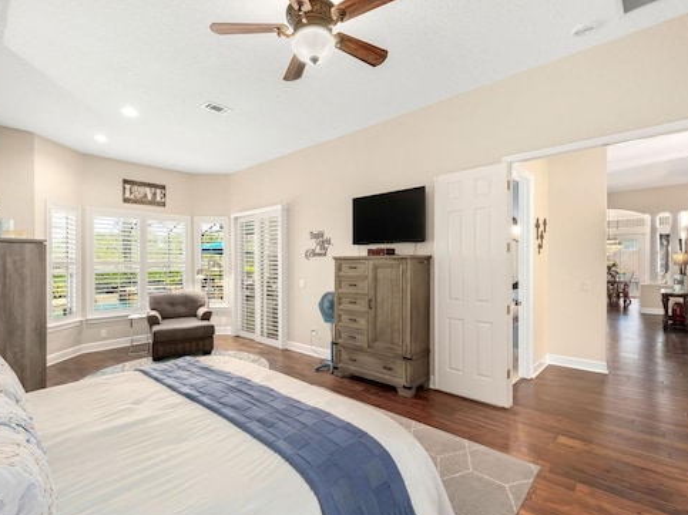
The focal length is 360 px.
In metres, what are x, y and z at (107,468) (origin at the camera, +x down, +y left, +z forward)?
(0.76, 0.85, 1.27)

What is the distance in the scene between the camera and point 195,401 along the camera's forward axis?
1.87m

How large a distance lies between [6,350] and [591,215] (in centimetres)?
634

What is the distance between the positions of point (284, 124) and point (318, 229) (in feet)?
5.00

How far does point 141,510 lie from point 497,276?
3167 millimetres

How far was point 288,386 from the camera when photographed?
207 centimetres

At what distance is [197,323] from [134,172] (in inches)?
117

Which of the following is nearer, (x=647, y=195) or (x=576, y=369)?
(x=576, y=369)

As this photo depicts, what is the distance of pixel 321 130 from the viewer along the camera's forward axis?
477cm

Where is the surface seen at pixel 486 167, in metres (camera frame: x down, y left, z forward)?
(-0.87, -1.38, 3.51)

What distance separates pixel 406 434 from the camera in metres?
1.63

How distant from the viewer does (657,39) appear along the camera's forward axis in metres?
2.70

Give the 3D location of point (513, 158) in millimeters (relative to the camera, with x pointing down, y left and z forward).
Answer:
(-915, -1580, 3384)

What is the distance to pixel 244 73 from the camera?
3.31 m

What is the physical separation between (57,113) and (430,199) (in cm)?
432

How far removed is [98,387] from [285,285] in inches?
149

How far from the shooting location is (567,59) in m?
3.08

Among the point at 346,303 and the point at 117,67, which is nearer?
the point at 117,67

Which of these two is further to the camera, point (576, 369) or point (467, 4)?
point (576, 369)

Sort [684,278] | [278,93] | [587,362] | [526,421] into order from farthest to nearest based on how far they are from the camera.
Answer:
[684,278] > [587,362] > [278,93] > [526,421]

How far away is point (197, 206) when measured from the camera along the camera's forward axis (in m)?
6.91

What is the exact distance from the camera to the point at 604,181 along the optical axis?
4564 mm

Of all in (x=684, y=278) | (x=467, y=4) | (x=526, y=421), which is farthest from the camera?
(x=684, y=278)
